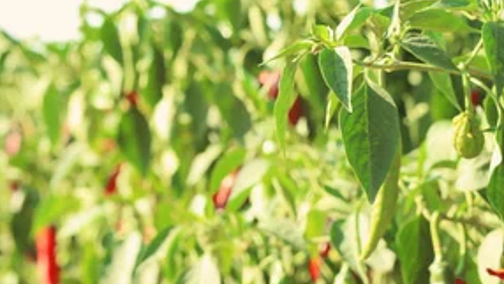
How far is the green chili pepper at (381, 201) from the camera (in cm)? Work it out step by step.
Endpoints: (398, 153), (361, 260)
True size: about 20.2 cm
Size in pixels = sqrt((398 - 361)^2 + (260 - 153)^2) = 113 px
Focal length: about 1330 px
Distance from the camera = focal length * true size / size in pixels = 1330 * 20.2 / 113 = 237.8 cm
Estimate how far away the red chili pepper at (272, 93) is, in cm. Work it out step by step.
Endpoints: (261, 71), (301, 119)
True size: about 15.4 cm
Size in pixels = sqrt((301 - 261)^2 + (119 - 71)^2) = 62 px
Distance from the camera = focal length * true size / size in pixels = 1330 * 15.4 / 62 = 330.4 cm
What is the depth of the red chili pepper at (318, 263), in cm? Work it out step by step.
Endpoints: (328, 241), (312, 281)
True size: about 9.5 cm
Size in pixels = sqrt((328 - 312)^2 + (281 - 241)^2) = 43 px
Distance from the camera = focal length * true size / size in pixels = 1330 * 9.5 / 43 = 293.8 cm
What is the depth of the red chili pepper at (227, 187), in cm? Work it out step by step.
Endpoints: (236, 170), (219, 210)
True size: about 10.9 cm
Size in pixels = sqrt((236 - 219)^2 + (210 - 170)^2) = 43 px
Distance from the camera = focal length * true size / size in pixels = 1330 * 10.9 / 43 = 337.1 cm
